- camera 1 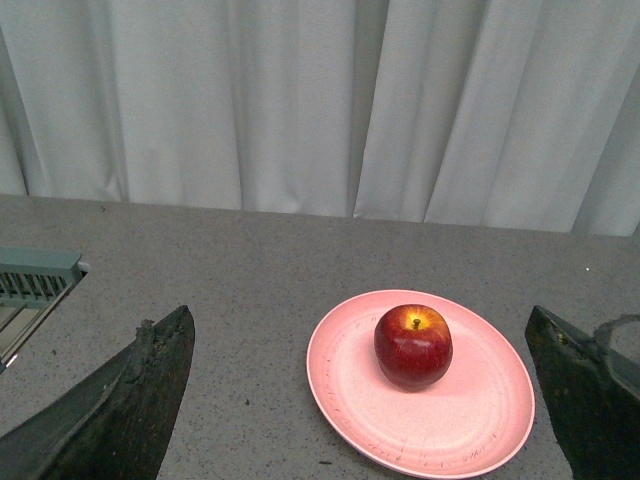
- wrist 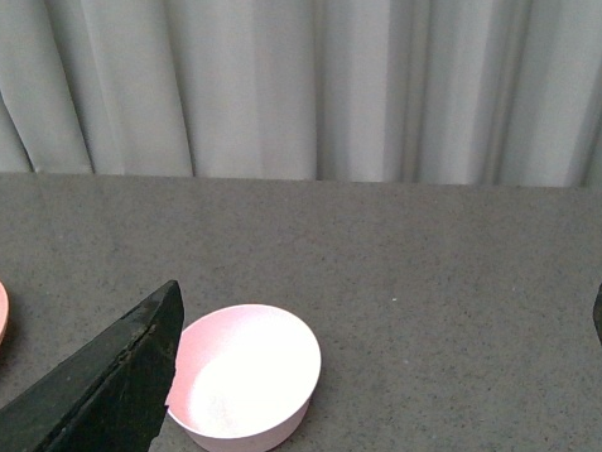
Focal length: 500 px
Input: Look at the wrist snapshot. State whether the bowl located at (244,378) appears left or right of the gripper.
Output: left
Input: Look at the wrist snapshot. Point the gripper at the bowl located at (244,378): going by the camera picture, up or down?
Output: down
